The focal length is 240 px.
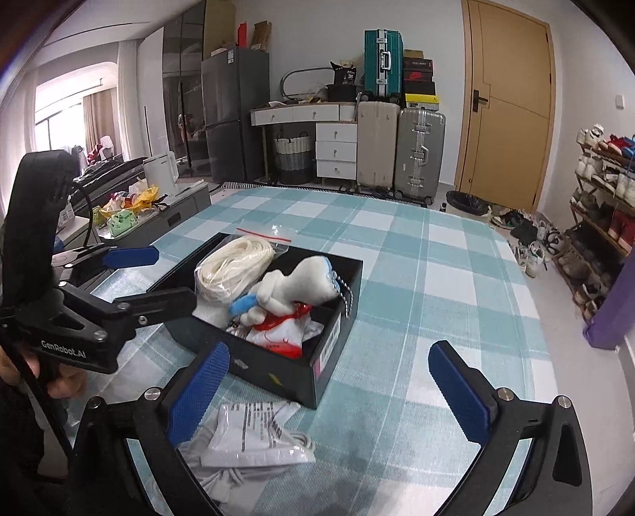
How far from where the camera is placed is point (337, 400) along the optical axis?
0.189 m

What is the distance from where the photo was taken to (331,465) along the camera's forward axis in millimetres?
142

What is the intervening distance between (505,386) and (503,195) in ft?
7.834

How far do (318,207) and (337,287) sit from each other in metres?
0.368

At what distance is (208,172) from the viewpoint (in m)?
2.337

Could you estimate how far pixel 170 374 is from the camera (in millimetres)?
195

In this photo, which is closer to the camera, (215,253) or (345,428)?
(345,428)

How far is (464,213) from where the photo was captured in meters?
1.000

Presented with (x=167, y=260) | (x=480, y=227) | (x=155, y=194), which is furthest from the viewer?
(x=155, y=194)

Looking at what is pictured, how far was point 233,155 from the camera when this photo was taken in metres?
2.048

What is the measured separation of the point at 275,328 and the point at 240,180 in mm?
2389

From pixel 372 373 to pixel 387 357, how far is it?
25 mm

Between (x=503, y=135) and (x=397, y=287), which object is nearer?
(x=397, y=287)

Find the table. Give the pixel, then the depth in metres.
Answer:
(428, 270), 0.337 metres

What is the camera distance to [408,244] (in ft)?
1.304

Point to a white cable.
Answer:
(250, 472)

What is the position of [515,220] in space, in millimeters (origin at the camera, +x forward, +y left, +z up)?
(1413, -1402, 413)

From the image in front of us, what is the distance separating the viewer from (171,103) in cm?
190.3

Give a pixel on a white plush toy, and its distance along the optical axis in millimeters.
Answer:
(301, 282), 187 millimeters

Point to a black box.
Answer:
(345, 273)

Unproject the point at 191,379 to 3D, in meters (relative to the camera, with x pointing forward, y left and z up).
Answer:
(0.076, 0.052, -0.039)

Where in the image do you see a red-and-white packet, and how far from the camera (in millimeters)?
[278,337], 185 millimeters
